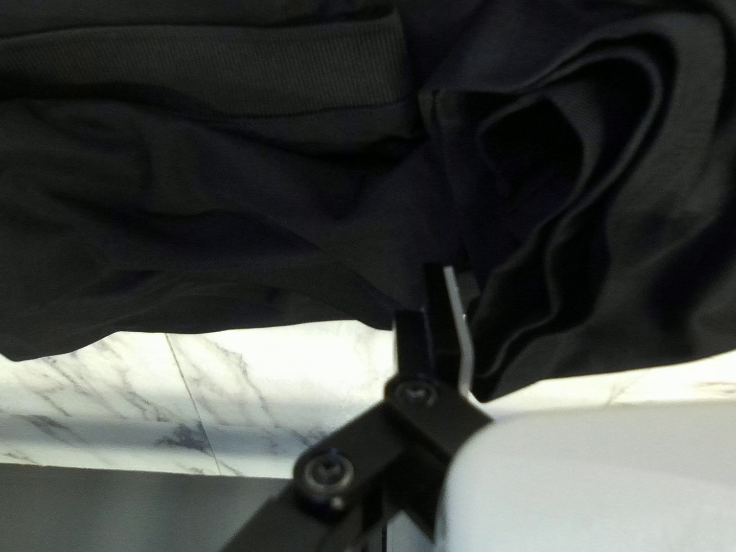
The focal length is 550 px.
what is distance between point [60, 83] and point [505, 164]
Use centimeters.
approximately 13.4 cm
Is point [389, 51] less than 6.8 cm away from where the picture was taken? (yes/no)
no
Which of point [149, 415] and point [644, 429] is the camera farther from?
point [149, 415]
For point [60, 83] and point [378, 353], which is farther from the camera?
point [378, 353]
Work out how far point [505, 164] is from the camera's viewpoint. Use centimeters.
approximately 16.4 cm
From the camera, how far is point [350, 260] in centimeters?
approximately 18.5 cm
What's the 3D distance point [350, 260] to point [149, 415] in centimeters?
approximately 33.4 cm
